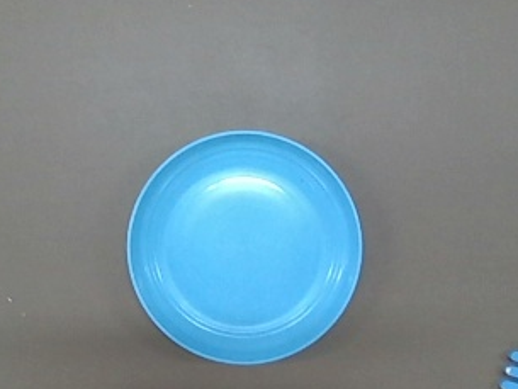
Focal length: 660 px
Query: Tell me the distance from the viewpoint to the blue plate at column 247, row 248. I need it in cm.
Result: 57.1 centimetres, roughly.
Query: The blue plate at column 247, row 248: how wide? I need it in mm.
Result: Looks like 198 millimetres.
